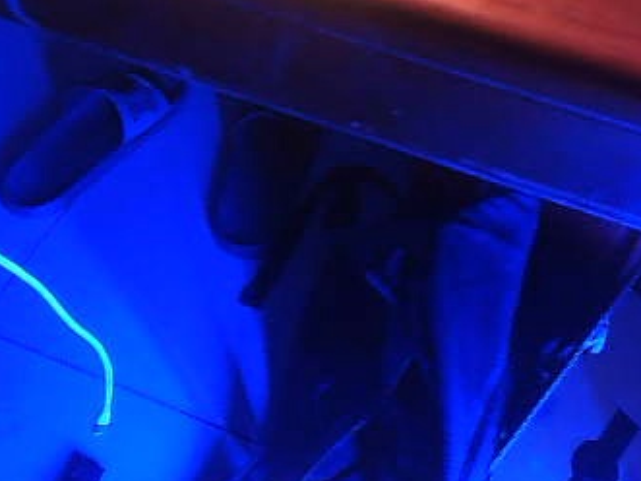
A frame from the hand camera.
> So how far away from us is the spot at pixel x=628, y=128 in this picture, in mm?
About 239mm.
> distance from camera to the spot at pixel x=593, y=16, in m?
The camera is 0.240m from the spot at pixel x=593, y=16.
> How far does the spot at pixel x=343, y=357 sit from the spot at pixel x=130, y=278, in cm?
Just about 42.9cm.
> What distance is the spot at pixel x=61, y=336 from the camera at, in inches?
The spot at pixel x=61, y=336 sits about 42.8in away.
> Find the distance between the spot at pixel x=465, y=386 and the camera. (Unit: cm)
66.3cm.
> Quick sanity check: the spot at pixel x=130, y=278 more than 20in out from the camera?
Yes.
